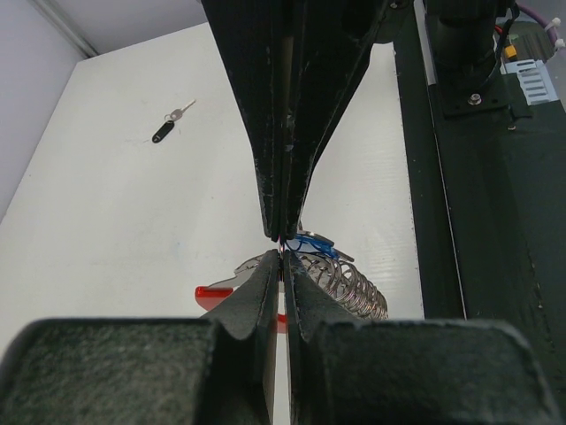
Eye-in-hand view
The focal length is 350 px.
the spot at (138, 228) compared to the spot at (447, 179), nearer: the spot at (447, 179)
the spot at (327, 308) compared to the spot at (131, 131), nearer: the spot at (327, 308)
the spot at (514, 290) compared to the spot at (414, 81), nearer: the spot at (514, 290)
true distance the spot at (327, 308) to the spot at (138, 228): 47.5 cm
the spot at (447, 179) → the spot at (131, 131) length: 52.4 cm
